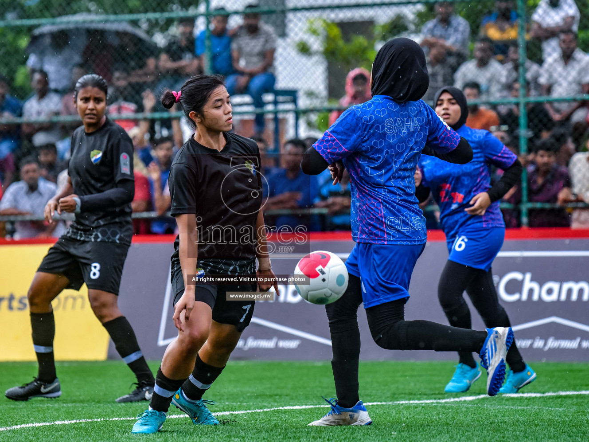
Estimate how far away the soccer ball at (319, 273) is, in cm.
809.4
